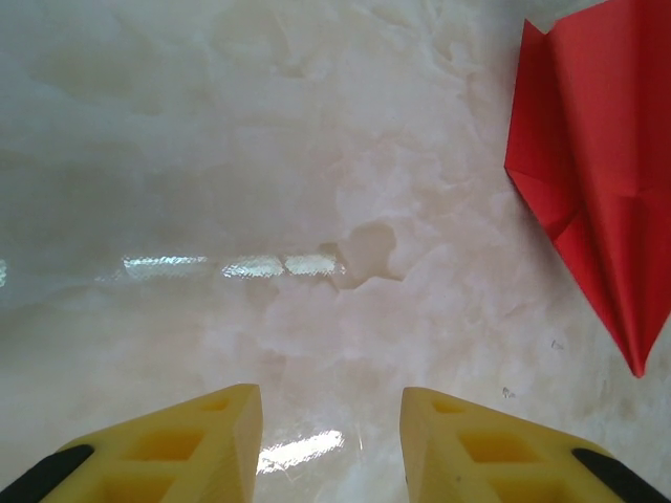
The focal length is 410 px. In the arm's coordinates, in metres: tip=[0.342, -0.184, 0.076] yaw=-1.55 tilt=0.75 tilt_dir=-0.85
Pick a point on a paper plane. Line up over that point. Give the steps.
Paper plane: at (598, 177)
Spot straight below the gripper: (226, 349)
Gap right in the picture: about 0.190 m
Gap up in the picture: about 0.076 m
Picture right, in the arm's axes = (cos(yaw), sin(yaw)) = (cos(-1.55), sin(-1.55)) = (0.021, -1.000)
Picture up, in the arm's axes = (-sin(yaw), cos(yaw)) = (1.000, 0.021)
Move = gap right * picture right + gap up * picture up = 0.190 * (0.021, -1.000) + 0.076 * (1.000, 0.021) = (0.080, -0.188) m
Target = tip + move = (0.342, -0.184) + (0.080, -0.188) = (0.422, -0.372) m
Length of the move = sqrt(0.080^2 + (-0.188)^2) = 0.204 m
Lined up already (within 0.02 m)? 0.204 >= 0.02, so no
